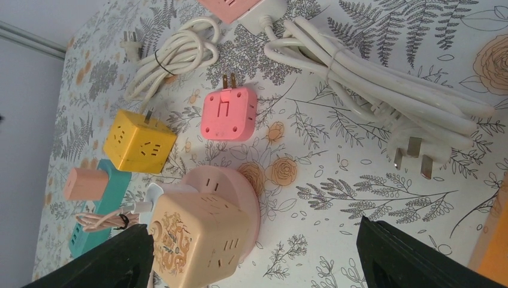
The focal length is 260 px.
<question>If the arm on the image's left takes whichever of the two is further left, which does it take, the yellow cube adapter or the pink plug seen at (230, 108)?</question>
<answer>the yellow cube adapter</answer>
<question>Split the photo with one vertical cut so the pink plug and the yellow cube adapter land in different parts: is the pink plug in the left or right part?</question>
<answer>right</answer>
